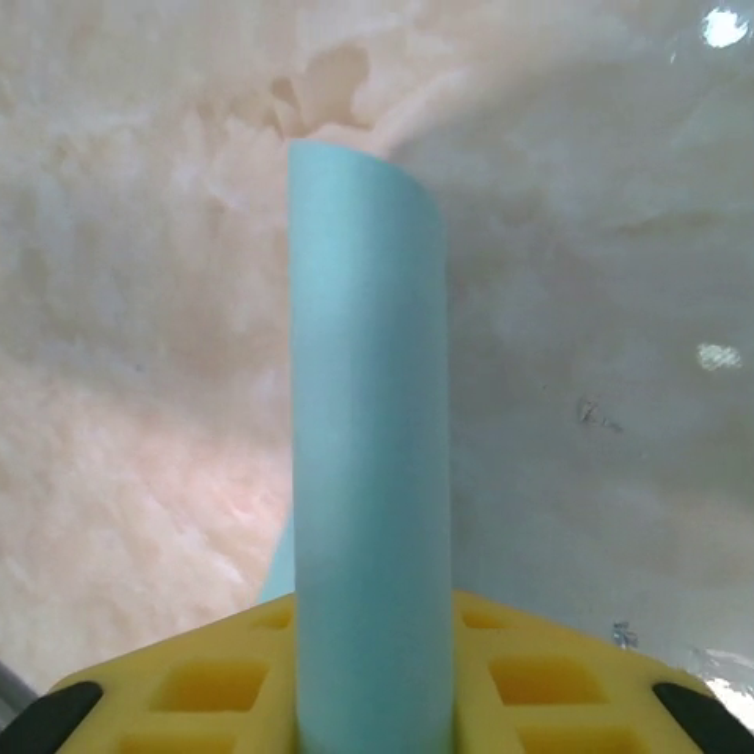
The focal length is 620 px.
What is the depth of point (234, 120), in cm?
21.3
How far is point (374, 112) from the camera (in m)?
0.182
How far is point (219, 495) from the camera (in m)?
0.224
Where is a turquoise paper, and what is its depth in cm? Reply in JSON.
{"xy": [366, 236], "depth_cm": 5.8}
